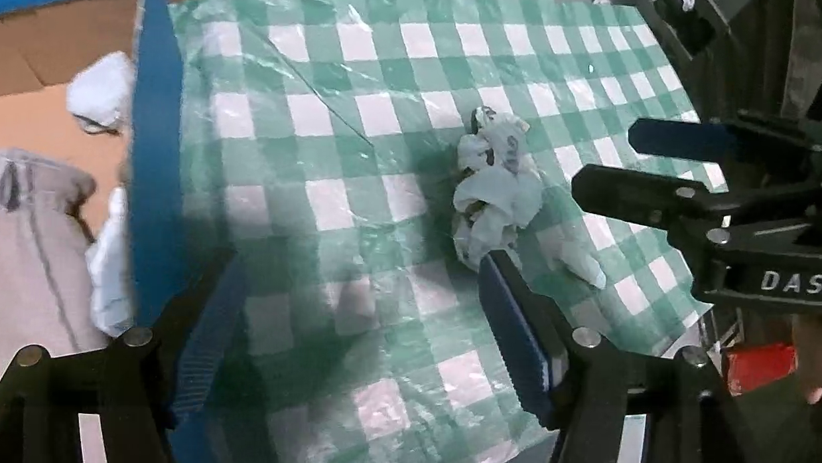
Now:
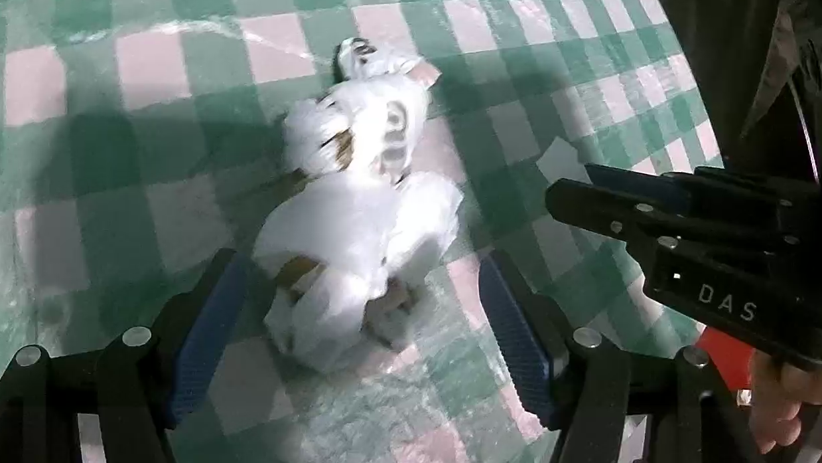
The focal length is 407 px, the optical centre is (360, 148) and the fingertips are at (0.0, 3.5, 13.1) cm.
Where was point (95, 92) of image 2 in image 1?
[348, 125]
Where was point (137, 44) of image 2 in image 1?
[367, 101]
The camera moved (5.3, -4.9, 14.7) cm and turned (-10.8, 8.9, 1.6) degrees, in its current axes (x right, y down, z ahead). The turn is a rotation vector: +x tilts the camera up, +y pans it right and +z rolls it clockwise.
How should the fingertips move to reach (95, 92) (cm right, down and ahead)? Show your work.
Match in image 1: (348, 125)
Lens distortion: too large to triangulate
Depth ≈ 14.0 cm
Right of the camera ≈ -10.9 cm
Down from the camera ≈ -2.3 cm
From the fingertips = (right, down, depth) - fingertips = (-10.9, -2.3, 14.0) - (0.0, 3.5, 13.1) = (-10.9, -5.8, 0.9) cm
Between the fingers? no
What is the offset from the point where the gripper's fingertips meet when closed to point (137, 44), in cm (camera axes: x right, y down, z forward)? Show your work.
Match in image 1: (367, 101)
Lens distortion: too large to triangulate
Depth ≈ 15.3 cm
Right of the camera ≈ -9.7 cm
Down from the camera ≈ -4.5 cm
From the fingertips = (right, down, depth) - fingertips = (-9.7, -4.5, 15.3) - (0.0, 3.5, 13.1) = (-9.7, -8.0, 2.2) cm
Between the fingers? no
